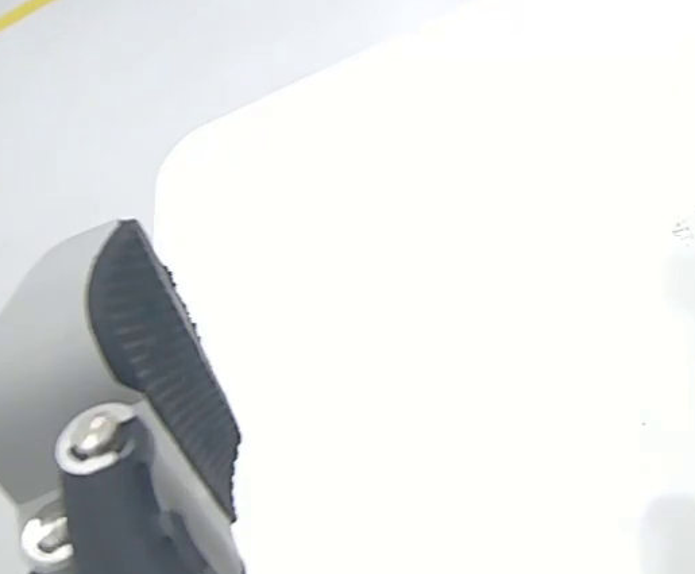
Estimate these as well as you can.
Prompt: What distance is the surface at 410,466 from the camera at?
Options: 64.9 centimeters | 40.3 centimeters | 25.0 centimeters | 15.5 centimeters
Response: 40.3 centimeters

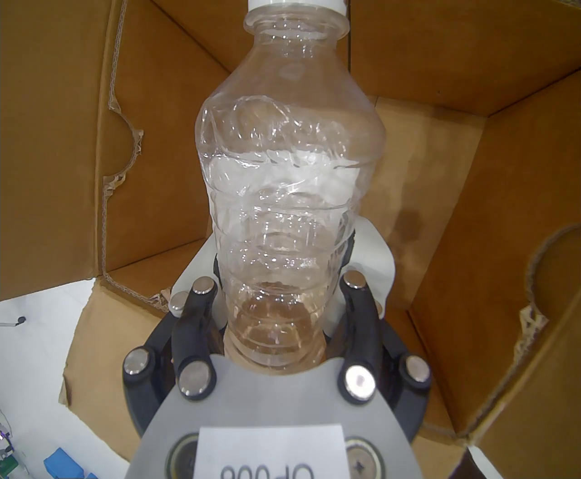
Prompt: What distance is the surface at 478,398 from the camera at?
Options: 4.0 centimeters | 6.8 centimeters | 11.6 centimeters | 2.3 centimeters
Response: 11.6 centimeters

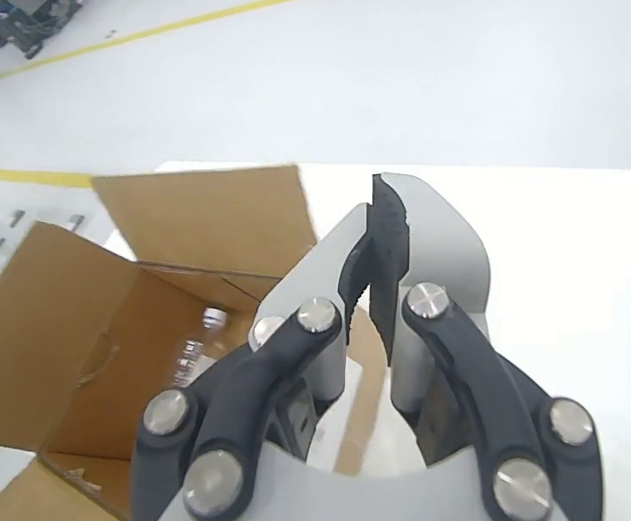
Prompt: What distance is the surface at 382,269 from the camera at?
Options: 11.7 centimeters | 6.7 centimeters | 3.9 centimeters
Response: 11.7 centimeters

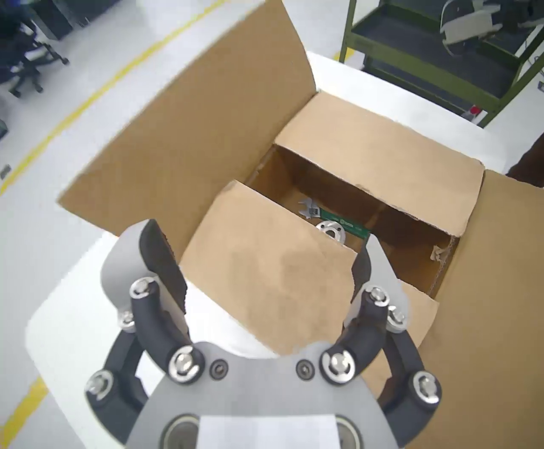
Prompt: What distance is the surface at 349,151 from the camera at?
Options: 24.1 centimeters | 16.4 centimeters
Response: 24.1 centimeters

